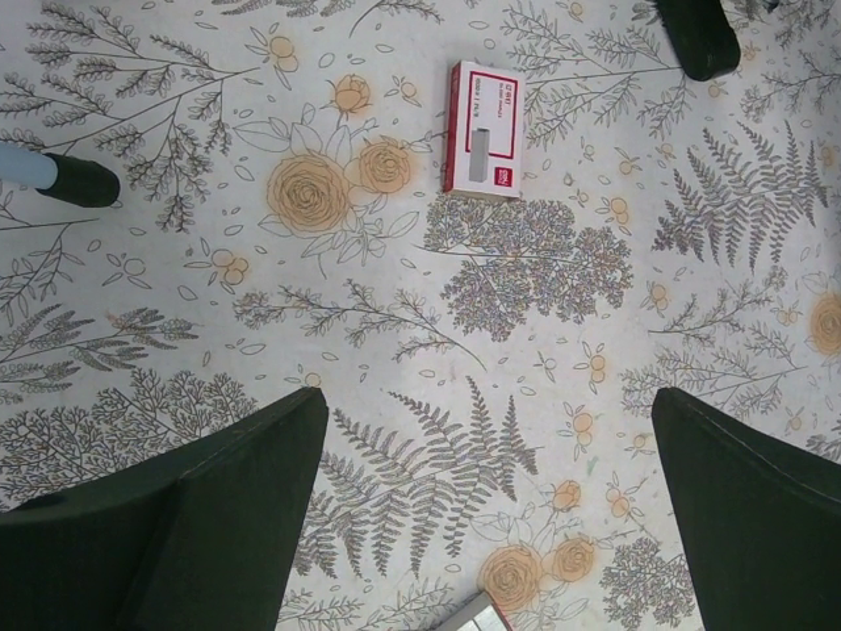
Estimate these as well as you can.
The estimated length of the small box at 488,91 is 0.07 meters.
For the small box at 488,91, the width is 0.04 meters.
